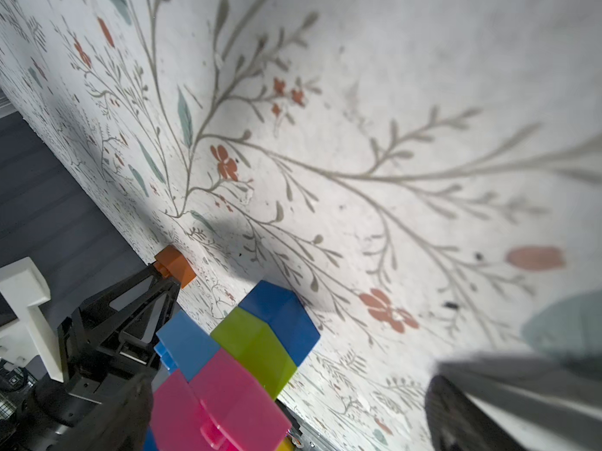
how far in front of the tool tip is the lime-green brick at [245, 335], along the approach
Answer:
0.036 m
Hand frame: the pink lego brick at [245, 414]'s up/down offset from the tool axis?
Answer:
0.017 m down
Estimate the distance between the camera and the pink lego brick at [245, 414].
Answer:
0.106 m
Should the end effector go left or right so it's aligned with the lime-green brick at [245, 335]?
Answer:
left
Where is the pink lego brick at [245, 414] left-right relative to the gripper fingers, and how far?
Answer:
0.018 m left
